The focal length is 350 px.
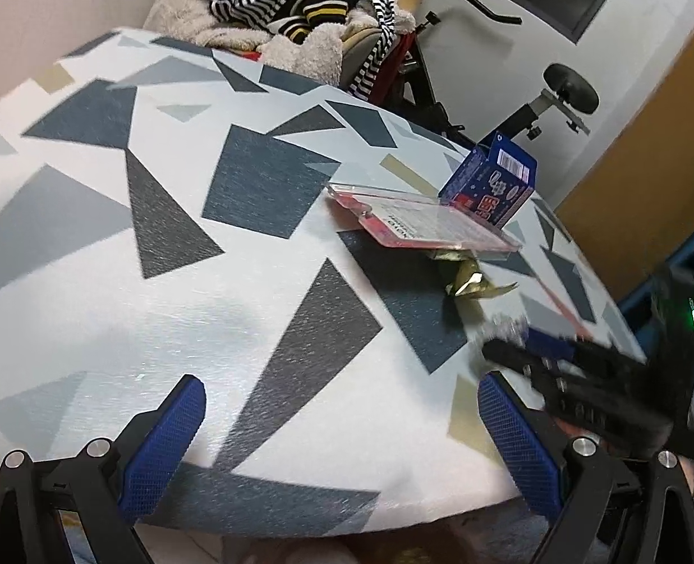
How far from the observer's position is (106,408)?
0.12 meters

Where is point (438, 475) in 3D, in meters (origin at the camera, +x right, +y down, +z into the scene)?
(0.054, 0.113, 0.173)

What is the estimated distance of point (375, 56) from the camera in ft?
2.18

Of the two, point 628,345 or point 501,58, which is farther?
point 501,58

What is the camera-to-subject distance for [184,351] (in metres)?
0.16

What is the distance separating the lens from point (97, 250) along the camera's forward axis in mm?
161

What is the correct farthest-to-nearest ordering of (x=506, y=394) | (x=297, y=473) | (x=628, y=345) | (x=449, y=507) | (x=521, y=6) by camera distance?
(x=521, y=6) > (x=628, y=345) > (x=449, y=507) > (x=297, y=473) > (x=506, y=394)

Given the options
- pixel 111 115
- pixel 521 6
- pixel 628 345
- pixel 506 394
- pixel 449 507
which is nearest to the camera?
pixel 506 394

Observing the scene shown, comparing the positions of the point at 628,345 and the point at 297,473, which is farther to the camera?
the point at 628,345

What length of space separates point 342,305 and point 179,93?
29.7 cm

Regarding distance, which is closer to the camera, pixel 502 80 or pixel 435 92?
pixel 502 80

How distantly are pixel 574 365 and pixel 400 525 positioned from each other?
0.18m

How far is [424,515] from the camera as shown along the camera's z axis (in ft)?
0.52

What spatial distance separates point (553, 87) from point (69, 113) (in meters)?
1.17

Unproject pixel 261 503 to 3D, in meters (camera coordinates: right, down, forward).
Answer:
(-0.038, 0.100, 0.129)

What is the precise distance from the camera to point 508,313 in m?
0.31

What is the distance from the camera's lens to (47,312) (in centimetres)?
12.6

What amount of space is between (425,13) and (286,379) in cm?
127.8

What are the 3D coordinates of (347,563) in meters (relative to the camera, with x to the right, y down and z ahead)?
(0.004, 0.398, 0.368)

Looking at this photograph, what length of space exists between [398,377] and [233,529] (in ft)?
0.43

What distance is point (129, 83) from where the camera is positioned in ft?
0.91

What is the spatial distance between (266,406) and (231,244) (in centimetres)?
10.7

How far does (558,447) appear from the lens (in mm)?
70
